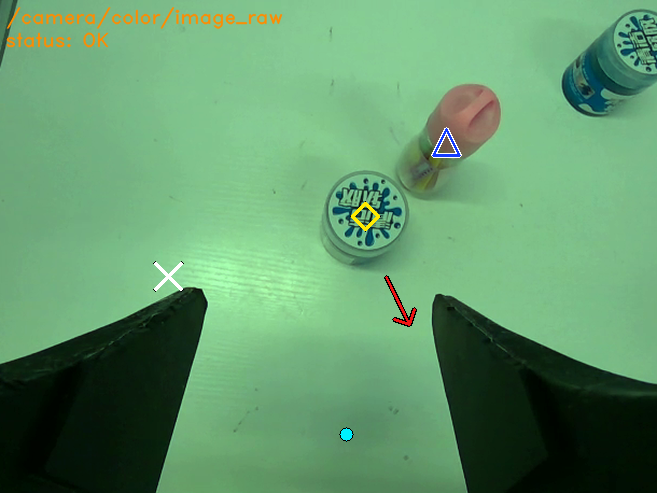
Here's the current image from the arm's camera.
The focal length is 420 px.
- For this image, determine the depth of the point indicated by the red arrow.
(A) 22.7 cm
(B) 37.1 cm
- (B)
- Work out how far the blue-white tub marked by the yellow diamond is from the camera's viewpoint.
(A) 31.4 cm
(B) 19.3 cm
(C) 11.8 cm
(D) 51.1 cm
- (A)
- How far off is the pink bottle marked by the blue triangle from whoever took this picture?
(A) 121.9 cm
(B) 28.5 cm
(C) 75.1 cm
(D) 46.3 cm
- (B)
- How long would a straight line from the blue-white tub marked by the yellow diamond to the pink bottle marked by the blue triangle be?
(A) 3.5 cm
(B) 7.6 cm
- (B)
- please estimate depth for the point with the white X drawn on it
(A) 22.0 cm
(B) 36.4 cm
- (B)
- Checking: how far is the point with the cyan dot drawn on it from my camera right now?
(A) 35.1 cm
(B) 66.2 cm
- (A)
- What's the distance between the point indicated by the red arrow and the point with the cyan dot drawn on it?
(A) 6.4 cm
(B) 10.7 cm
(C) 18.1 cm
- (B)
